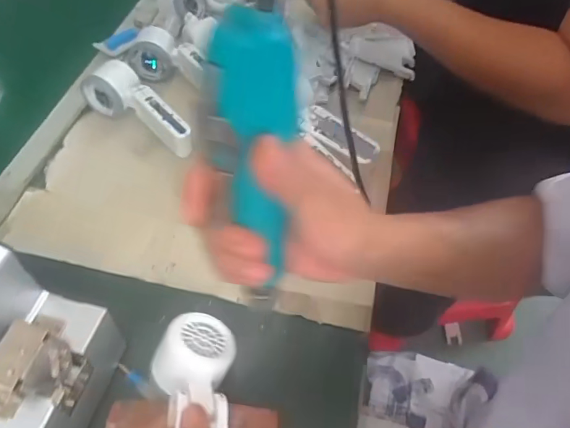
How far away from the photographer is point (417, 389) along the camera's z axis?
1.878 feet

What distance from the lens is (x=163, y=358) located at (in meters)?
0.365

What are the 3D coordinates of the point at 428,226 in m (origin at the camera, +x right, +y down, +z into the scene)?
(0.105, 0.009, 0.339)

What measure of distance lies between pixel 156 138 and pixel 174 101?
123 mm

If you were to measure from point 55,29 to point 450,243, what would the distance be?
1744 millimetres

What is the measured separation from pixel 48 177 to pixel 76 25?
4.431 feet

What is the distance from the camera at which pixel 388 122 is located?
63.5 centimetres

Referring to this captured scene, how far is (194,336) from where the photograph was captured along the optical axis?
0.370 metres

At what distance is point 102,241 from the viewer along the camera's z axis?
1.622ft

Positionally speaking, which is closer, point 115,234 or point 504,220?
point 504,220

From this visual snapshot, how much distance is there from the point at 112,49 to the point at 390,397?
0.624 metres

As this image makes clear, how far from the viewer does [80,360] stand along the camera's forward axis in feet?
1.149

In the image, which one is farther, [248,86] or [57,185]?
[57,185]

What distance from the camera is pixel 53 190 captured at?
532 millimetres

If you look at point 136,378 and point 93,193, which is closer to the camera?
point 136,378

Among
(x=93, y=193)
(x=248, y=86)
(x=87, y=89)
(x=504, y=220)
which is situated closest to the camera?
(x=248, y=86)

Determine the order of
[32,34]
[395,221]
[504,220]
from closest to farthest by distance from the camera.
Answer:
[395,221]
[504,220]
[32,34]

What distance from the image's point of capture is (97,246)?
490 millimetres

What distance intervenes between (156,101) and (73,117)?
0.399 feet

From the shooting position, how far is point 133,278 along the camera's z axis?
0.471 meters

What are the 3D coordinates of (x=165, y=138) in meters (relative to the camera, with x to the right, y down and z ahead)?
(-0.149, -0.093, 0.576)

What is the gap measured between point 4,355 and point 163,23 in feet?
1.853

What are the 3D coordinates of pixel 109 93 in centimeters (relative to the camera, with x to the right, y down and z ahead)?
(-22.0, -15.1, 58.0)
